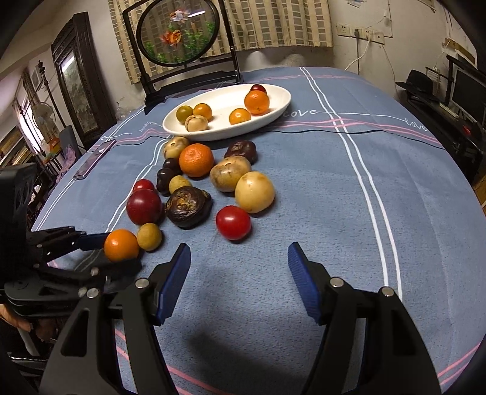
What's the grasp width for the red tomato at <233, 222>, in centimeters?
3.1 cm.
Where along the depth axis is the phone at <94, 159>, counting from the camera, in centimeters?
37.5 cm.
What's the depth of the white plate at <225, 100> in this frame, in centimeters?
40.1 cm.
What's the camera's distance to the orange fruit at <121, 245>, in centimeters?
14.4 cm.
